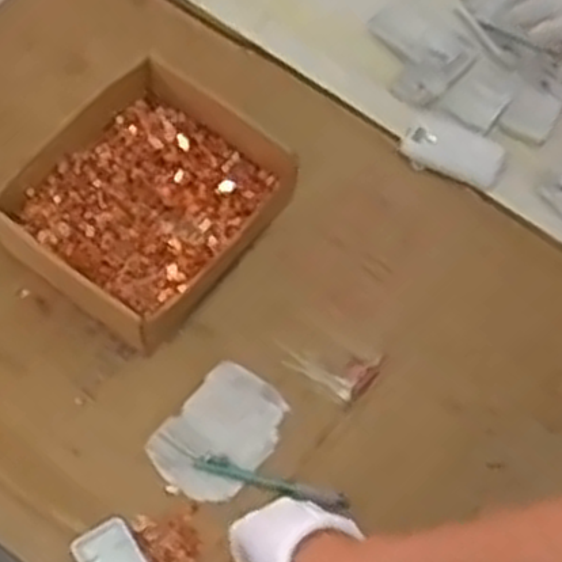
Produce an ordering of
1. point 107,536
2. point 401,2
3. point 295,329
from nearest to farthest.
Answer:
point 107,536 → point 295,329 → point 401,2

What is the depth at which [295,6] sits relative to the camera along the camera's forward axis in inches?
40.25

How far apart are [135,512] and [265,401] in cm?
14.0

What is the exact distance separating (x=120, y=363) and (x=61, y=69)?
0.294 meters

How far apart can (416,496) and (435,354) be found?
0.120 metres

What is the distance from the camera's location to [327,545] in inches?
26.92

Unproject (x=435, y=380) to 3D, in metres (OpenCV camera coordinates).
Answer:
(0.127, 0.083, 0.878)

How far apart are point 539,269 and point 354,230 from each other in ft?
0.535

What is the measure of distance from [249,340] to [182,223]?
121mm

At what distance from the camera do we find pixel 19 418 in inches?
32.79

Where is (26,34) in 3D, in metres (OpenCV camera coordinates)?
(-0.239, -0.230, 1.001)

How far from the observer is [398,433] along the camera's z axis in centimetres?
86.4

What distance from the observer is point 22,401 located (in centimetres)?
84.2

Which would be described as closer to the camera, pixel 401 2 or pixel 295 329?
pixel 295 329

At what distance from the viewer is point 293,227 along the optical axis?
0.923 meters

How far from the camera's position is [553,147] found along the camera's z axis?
958 millimetres

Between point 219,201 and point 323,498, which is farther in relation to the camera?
point 219,201

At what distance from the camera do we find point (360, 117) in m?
0.981

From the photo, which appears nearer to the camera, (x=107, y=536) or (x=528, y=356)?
(x=107, y=536)

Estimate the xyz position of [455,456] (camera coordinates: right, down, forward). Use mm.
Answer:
(142, 143, 860)

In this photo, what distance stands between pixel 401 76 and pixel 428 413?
320 mm

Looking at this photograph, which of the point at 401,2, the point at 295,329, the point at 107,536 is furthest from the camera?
the point at 401,2

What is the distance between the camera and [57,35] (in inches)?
39.57
